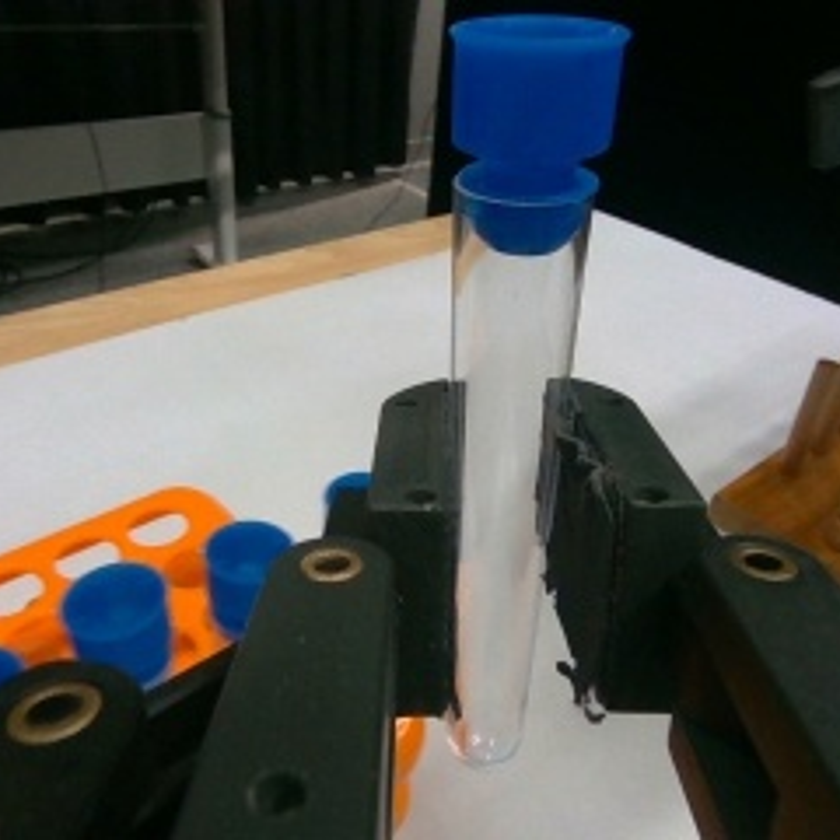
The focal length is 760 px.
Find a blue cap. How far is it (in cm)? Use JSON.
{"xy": [113, 607], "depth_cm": 11.9}
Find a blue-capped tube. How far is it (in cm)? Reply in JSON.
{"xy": [537, 61], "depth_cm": 6.0}
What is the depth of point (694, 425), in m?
0.406
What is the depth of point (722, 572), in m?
0.070
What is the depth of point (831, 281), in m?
1.003
